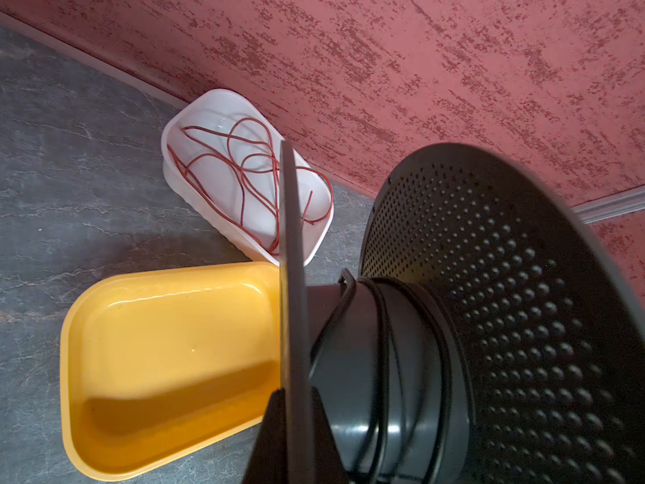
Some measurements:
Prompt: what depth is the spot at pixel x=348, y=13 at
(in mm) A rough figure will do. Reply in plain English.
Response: Looks like 329 millimeters.

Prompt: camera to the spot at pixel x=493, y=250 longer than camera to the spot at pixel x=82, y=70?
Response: no

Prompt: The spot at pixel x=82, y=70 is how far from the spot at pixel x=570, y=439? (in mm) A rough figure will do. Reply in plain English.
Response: Estimated: 522 millimeters.

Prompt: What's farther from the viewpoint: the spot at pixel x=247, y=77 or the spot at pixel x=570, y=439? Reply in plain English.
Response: The more distant is the spot at pixel x=247, y=77.

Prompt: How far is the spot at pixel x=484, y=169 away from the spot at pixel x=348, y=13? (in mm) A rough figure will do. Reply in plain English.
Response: Estimated: 315 millimeters.

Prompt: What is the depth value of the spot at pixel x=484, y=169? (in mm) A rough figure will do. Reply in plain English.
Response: The camera is 103 millimeters from the spot at pixel x=484, y=169.

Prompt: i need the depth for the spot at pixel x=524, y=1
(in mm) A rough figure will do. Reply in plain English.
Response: Roughly 322 millimeters.

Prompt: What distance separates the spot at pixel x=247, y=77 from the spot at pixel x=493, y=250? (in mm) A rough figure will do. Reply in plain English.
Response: The distance is about 411 millimeters.

